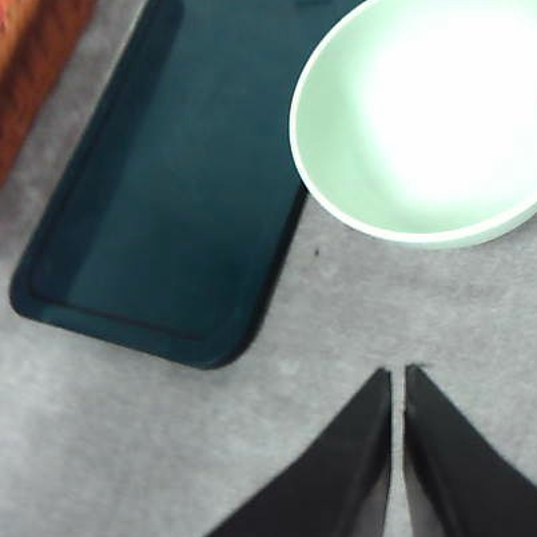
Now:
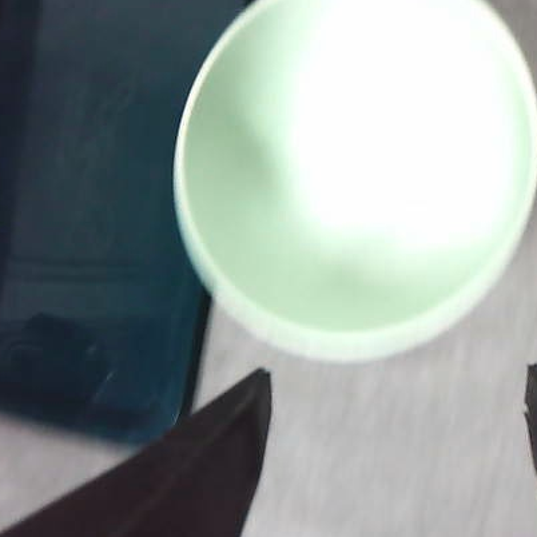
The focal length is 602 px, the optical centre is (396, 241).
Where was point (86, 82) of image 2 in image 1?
[213, 74]
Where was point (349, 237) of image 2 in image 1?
[418, 202]
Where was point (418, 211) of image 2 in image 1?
[482, 183]
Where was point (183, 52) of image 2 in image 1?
[299, 56]
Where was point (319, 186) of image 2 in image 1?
[397, 161]
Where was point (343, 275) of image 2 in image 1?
[409, 232]
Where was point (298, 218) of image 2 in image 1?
[375, 185]
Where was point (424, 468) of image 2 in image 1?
[464, 404]
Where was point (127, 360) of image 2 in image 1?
[200, 292]
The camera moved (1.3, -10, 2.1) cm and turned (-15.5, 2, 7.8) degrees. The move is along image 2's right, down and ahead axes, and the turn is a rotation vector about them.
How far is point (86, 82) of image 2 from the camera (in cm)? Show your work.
In image 1: (213, 74)
Lens distortion: small
With the camera's turn undone = (213, 74) rotated by (15.5, -2, -7.8) degrees = (131, -91)
Shift in y = -91 - 82 = -173 px
Pixels from centre = -91 - 241 = -332 px
Depth = (focal length × move down - pixels from centre × move ahead) / shift = (602 × (-10) - (-332) × 2.1) / (-173) = (-6020 - (-697.2)) / (-173) = -5322.8 / (-173) = 30.8 cm
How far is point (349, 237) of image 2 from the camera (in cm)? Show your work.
In image 1: (418, 202)
Lens distortion: small
With the camera's turn undone = (418, 202) rotated by (15.5, -2, -7.8) degrees = (380, 30)
Shift in y = 30 - 237 = -207 px
Pixels from centre = 30 - 241 = -211 px
Depth = (focal length × move down - pixels from centre × move ahead) / shift = (602 × (-10) - (-211) × 2.1) / (-207) = (-6020 - (-443.1)) / (-207) = -5576.9 / (-207) = 26.9 cm
